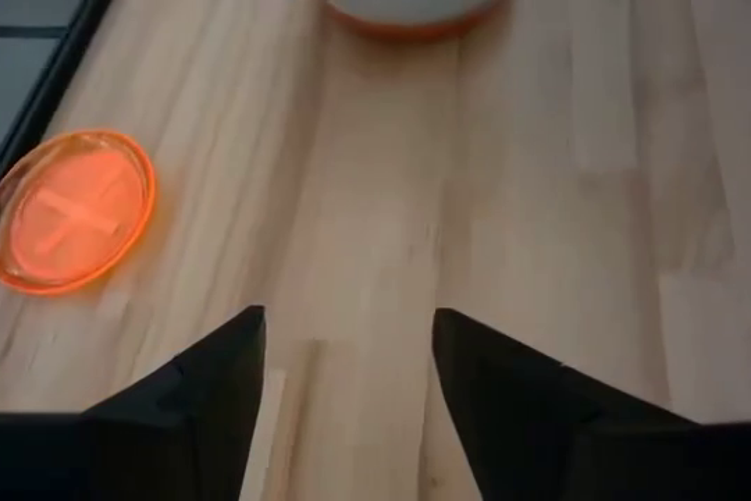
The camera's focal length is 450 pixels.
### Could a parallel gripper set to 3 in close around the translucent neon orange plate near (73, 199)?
no

